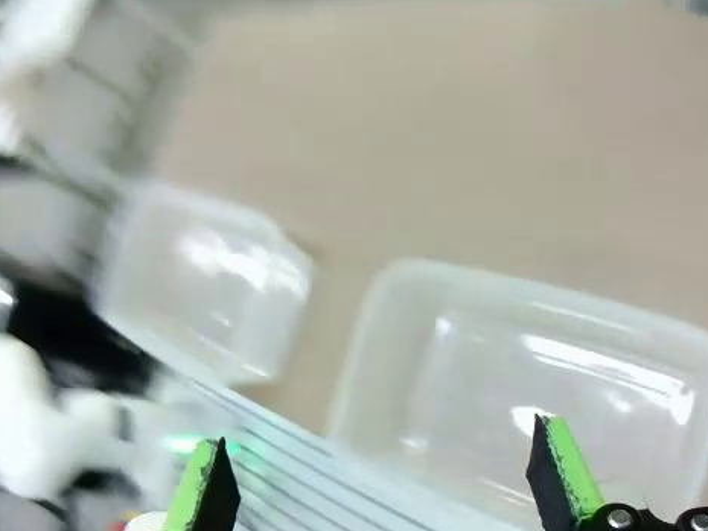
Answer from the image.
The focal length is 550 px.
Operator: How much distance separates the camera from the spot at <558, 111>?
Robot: Depth: 57.0cm.
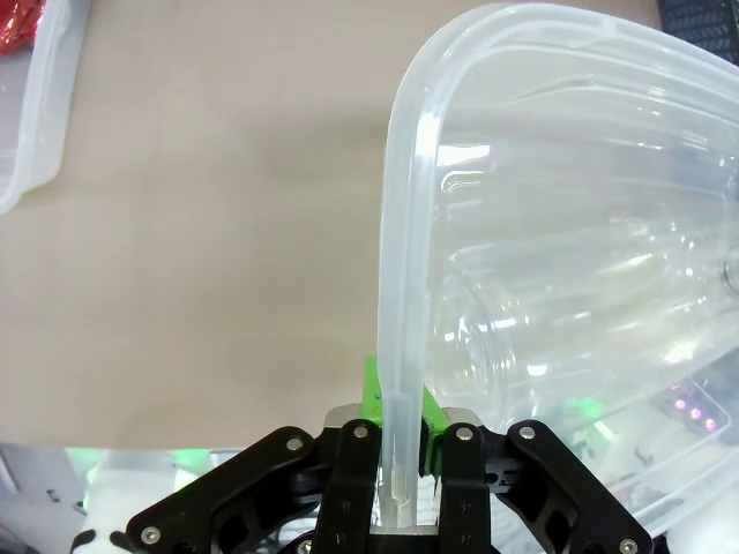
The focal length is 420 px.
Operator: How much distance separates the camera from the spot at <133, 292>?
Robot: Depth: 33.1cm.
